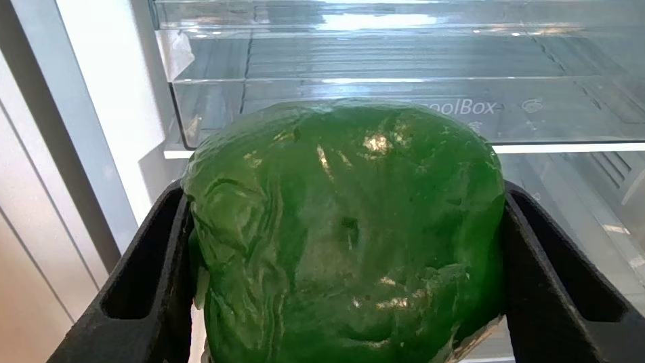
**Which one is closer up, pixel 91,273 or pixel 126,218?**
pixel 126,218

**Which one is closer up, pixel 87,284 or pixel 214,117?**
pixel 214,117

**If you measured straight from pixel 87,284 to pixel 214,117 with a ruler, what would you get? A rough figure will do.**
approximately 31 cm

**Distance from pixel 154,116 to pixel 91,273? A rough figure will do.**
approximately 26 cm

**Say the depth of pixel 154,116. A rough figure will do.**
approximately 37 cm

